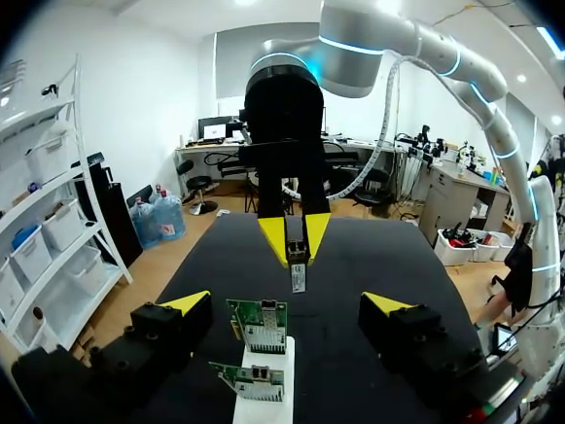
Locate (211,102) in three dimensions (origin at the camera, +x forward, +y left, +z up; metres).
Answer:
(2.740, 1.108, 1.720)

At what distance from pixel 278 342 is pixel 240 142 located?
8.331ft

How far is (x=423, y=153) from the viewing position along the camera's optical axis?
1.711 m

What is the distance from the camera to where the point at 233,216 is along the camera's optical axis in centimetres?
67.0

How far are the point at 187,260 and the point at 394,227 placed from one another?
62.1cm

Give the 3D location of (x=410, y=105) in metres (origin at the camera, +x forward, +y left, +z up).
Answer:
(2.188, -1.801, 1.531)

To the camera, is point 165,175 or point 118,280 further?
point 165,175

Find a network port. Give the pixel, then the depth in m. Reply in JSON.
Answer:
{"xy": [273, 312], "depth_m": 0.199}

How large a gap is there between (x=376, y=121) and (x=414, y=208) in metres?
1.307

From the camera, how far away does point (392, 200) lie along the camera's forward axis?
2.346m

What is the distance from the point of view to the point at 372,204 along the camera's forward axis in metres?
1.778

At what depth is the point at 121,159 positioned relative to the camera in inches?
61.02

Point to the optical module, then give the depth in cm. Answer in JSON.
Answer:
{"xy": [297, 272], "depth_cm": 16.0}

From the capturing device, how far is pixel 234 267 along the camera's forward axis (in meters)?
0.456

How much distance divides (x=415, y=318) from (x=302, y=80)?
166 millimetres

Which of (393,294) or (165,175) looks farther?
(165,175)

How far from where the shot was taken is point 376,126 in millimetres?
2440

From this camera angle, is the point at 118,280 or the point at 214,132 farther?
the point at 214,132

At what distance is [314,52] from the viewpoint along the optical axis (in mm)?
217
